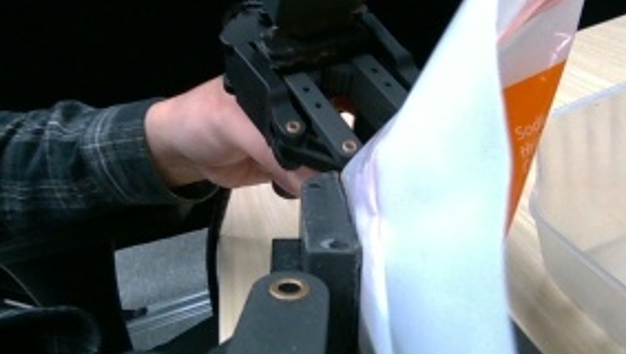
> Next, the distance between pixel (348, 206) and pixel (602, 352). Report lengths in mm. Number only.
210
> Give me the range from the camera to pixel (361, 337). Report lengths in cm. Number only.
7.9
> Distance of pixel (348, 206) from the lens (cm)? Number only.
9.2
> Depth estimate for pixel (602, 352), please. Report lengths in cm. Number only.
23.5
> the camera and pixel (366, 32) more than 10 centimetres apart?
yes
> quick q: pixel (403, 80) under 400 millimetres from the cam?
yes
